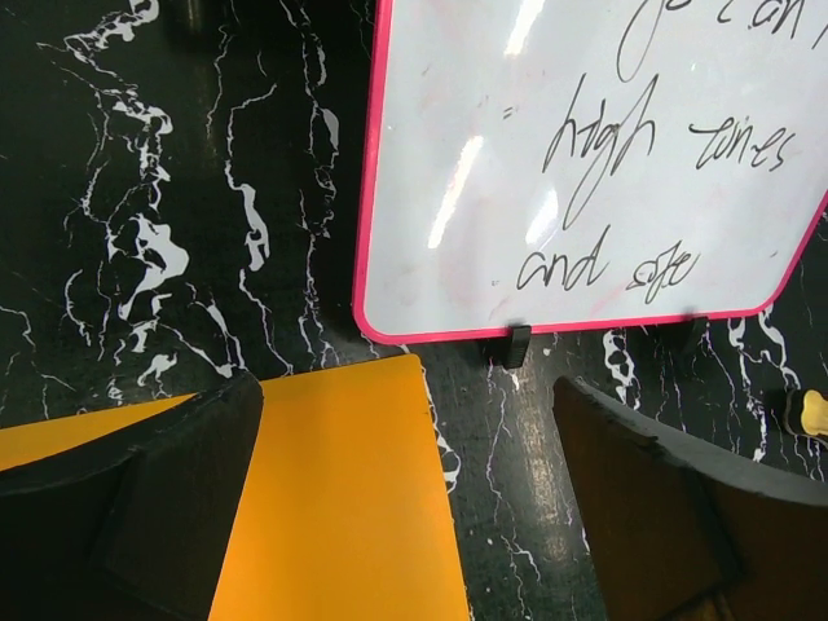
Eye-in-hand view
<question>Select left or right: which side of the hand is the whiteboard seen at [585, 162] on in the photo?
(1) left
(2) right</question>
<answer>2</answer>
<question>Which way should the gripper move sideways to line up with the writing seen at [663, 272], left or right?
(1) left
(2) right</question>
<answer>2</answer>
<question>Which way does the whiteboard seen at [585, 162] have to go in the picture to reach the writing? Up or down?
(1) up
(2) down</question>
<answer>2</answer>
